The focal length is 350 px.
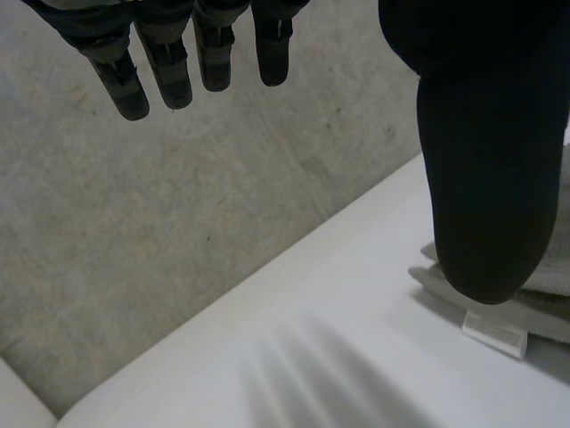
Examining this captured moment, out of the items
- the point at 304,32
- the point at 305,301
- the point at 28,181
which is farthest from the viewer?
the point at 304,32

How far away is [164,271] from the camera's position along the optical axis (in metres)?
0.606

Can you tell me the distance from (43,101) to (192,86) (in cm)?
23.3

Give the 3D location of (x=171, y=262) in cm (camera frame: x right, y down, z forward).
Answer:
(-20.0, 8.0, 60.9)

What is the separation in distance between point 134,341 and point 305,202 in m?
0.389

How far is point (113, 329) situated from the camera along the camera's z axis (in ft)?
1.924

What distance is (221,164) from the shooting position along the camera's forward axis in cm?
62.8

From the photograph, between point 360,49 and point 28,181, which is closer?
point 28,181

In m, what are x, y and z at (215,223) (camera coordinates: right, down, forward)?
(-0.127, 0.012, 0.628)

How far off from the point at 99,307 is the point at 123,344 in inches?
3.00

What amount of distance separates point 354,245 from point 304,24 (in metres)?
0.442

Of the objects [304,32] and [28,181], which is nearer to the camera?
[28,181]

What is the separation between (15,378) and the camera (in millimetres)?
528

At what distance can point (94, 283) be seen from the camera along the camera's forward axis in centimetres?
57.6

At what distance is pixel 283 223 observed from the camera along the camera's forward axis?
0.665m

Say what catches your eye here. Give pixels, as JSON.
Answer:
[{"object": "white label", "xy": [494, 333]}]

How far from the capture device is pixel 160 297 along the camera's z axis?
23.88 inches

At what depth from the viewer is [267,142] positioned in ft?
2.134
